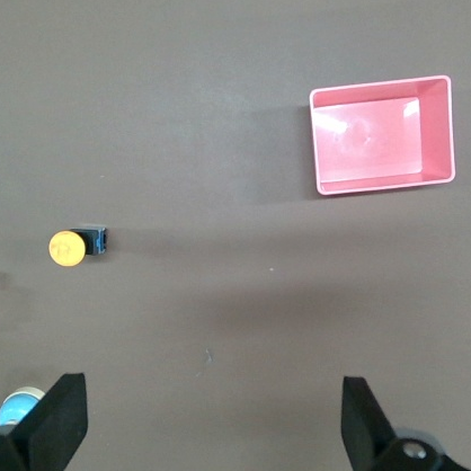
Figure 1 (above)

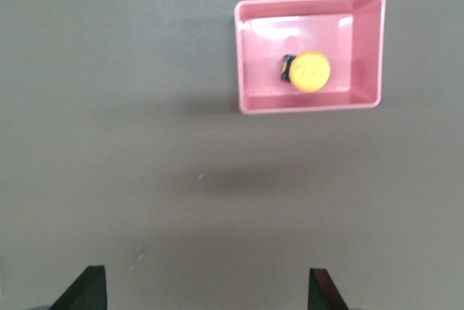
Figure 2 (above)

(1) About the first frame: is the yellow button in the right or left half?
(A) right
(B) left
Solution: B
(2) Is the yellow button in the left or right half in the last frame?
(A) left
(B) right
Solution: B
